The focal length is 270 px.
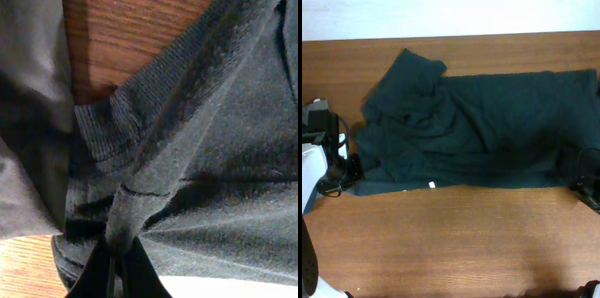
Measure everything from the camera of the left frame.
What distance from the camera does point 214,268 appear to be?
135 millimetres

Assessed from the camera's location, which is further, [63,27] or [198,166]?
[198,166]

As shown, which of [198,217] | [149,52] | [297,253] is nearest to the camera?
[149,52]

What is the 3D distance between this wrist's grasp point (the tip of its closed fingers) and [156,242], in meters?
0.027

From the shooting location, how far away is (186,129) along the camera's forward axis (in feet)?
0.319

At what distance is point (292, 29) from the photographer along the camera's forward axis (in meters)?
0.101

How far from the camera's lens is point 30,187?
77 mm

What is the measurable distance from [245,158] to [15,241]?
10.8cm

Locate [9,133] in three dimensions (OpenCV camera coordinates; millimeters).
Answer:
(-45, -5, 82)

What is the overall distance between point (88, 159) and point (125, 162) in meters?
0.014

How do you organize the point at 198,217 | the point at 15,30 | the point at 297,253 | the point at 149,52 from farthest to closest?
1. the point at 297,253
2. the point at 198,217
3. the point at 149,52
4. the point at 15,30

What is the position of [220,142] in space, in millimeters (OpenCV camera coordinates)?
(29, -3, 115)

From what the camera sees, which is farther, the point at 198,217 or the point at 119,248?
the point at 198,217

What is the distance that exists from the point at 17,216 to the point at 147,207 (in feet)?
0.147

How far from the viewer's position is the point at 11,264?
120 millimetres

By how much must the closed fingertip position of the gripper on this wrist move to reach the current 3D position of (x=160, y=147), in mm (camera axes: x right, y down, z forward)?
(14, -34, 1)

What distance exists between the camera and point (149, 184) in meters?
0.098

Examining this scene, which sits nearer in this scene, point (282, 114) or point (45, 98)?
point (45, 98)

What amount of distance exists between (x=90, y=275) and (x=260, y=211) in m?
0.085

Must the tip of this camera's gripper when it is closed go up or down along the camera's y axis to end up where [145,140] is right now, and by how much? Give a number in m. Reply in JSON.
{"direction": "up", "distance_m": 0.037}

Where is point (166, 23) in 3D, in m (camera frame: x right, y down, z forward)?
(0.006, -0.043, 0.093)

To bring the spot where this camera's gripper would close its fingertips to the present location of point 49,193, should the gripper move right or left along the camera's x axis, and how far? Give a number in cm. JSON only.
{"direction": "left", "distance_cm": 2.2}

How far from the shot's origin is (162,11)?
9.1cm

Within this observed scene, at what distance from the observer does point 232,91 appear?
0.353 ft

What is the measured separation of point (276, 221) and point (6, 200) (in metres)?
0.117

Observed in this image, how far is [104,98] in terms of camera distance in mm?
99

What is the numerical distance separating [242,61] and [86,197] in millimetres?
75
